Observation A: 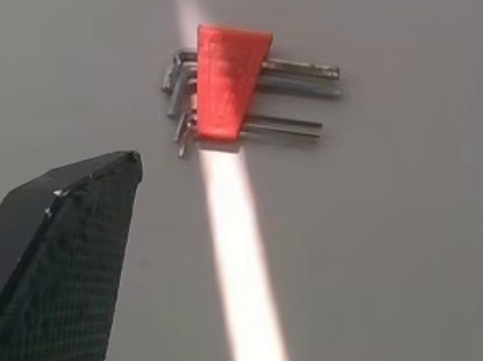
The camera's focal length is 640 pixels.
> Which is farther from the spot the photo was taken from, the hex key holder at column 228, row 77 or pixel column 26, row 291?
the hex key holder at column 228, row 77
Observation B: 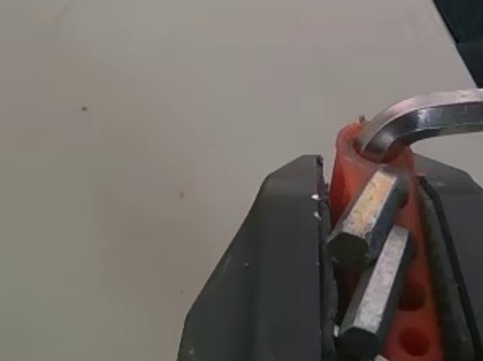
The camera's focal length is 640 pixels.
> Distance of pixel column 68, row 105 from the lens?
approx. 15.4 cm
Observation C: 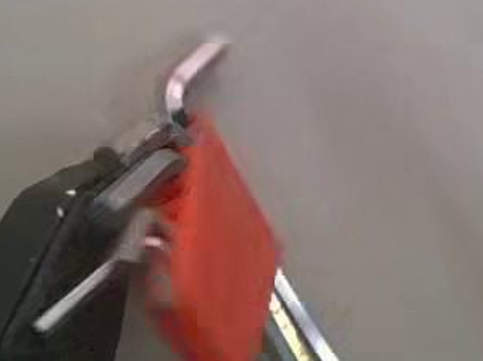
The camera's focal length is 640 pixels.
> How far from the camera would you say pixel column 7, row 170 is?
approx. 9.0 cm
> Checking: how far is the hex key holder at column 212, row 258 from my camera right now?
approx. 8.4 cm
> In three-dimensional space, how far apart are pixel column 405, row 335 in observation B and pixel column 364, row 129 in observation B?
approx. 3.1 cm
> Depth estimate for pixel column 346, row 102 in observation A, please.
approx. 24.2 cm
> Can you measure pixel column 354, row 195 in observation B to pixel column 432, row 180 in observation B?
approx. 1.0 cm
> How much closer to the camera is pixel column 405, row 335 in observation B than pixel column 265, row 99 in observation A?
17.5 cm
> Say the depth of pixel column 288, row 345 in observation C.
approx. 11.4 cm
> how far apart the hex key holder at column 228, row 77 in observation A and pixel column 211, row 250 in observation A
approx. 6.5 cm
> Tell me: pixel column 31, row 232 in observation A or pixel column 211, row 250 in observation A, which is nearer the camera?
pixel column 31, row 232 in observation A
